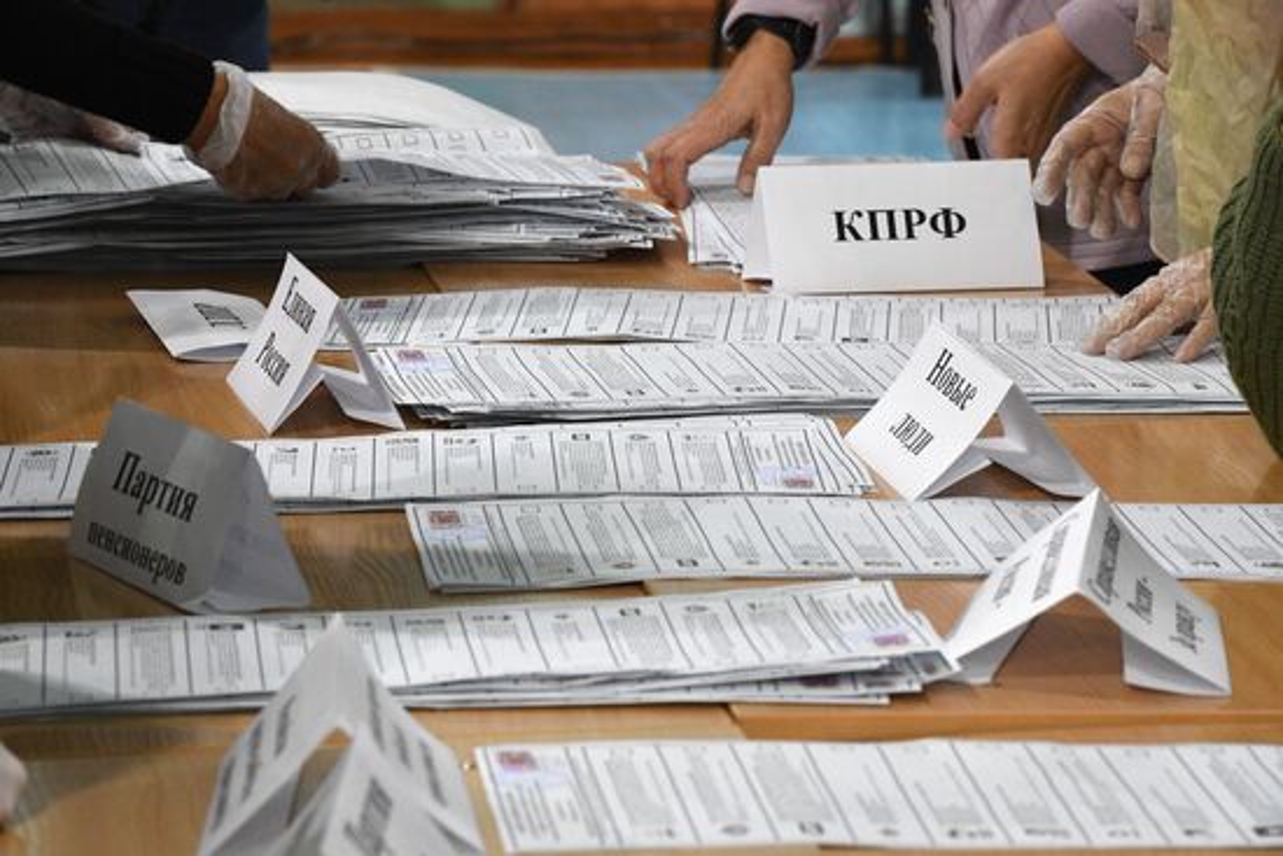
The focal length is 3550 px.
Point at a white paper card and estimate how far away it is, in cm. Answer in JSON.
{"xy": [1106, 584], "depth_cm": 217.2}
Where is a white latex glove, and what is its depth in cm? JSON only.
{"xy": [1106, 157], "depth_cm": 300.5}
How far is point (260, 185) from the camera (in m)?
2.958
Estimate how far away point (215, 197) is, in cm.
297.7
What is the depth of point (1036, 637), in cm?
223.2
